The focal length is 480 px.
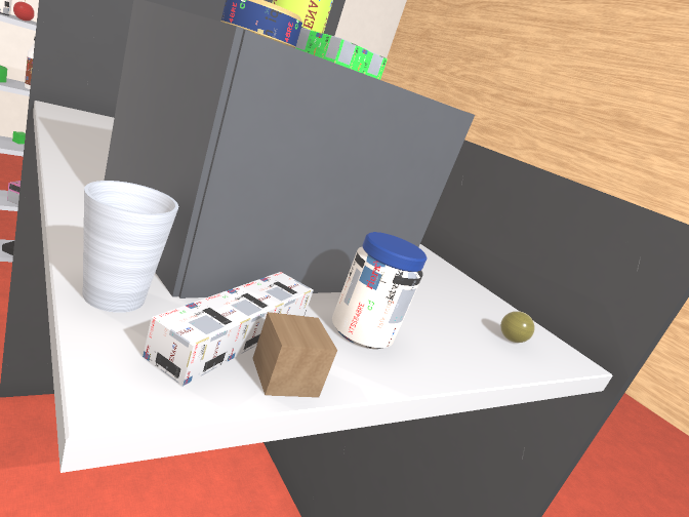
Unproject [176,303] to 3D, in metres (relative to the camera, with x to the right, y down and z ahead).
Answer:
(-0.167, 0.045, 0.467)

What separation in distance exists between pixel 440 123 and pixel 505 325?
0.923ft

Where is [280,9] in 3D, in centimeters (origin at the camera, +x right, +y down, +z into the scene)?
(-6.6, -25.3, 48.6)

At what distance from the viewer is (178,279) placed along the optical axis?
1.541 feet

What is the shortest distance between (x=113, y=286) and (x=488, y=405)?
41.0 cm

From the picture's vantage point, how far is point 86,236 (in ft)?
1.282

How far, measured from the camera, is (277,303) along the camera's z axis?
0.455 m

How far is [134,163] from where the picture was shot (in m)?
0.559

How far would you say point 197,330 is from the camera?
14.41 inches

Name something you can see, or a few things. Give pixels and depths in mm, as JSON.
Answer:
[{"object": "jar", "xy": [378, 290], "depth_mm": 488}, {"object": "cup", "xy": [123, 242], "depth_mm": 384}, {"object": "ball", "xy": [517, 326], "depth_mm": 653}, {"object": "block", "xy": [293, 355], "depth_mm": 379}]

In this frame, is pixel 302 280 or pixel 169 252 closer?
pixel 169 252

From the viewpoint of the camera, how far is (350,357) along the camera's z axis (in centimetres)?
48.8

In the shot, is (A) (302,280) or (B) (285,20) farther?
(A) (302,280)

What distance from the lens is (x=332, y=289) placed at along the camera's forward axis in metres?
0.618

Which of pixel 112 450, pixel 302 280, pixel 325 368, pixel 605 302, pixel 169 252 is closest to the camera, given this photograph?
pixel 112 450

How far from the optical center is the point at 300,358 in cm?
38.3

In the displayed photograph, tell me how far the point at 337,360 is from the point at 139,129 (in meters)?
0.351

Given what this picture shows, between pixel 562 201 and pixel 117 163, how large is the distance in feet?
2.192
